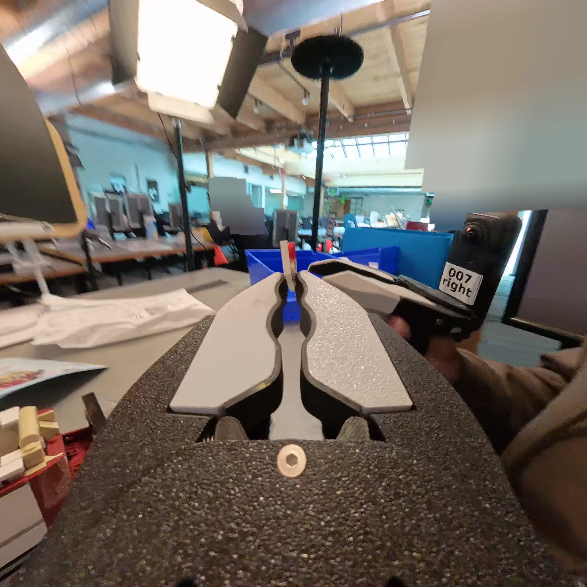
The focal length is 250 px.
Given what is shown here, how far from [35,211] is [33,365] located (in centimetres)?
33.2

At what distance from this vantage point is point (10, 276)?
3.978 feet

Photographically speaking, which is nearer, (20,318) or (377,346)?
(377,346)

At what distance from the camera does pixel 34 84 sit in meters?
3.693

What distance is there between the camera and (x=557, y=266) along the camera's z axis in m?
0.537

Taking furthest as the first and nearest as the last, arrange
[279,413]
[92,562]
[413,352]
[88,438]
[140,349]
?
1. [140,349]
2. [279,413]
3. [88,438]
4. [413,352]
5. [92,562]

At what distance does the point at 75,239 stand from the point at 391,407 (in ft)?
7.720

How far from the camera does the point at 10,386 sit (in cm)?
22.6

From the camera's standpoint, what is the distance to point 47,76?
351.1cm

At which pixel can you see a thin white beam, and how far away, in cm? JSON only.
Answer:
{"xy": [287, 270], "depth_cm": 11.6}

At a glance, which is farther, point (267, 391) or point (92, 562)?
point (267, 391)

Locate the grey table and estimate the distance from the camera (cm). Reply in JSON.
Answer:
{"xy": [133, 359], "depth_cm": 35.0}

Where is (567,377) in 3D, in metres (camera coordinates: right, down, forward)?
(0.275, 0.084, 0.247)

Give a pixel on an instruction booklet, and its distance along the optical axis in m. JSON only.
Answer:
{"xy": [38, 374], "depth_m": 0.258}

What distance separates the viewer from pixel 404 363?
0.247ft

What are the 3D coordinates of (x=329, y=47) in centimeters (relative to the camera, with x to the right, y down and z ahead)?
(18.5, -127.9, 127.9)

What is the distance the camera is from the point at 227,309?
98 mm

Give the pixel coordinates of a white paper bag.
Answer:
(111, 314)

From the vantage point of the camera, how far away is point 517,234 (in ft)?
0.641

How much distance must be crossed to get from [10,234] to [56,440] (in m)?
0.447

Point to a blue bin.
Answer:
[270, 263]

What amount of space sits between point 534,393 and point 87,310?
0.678m
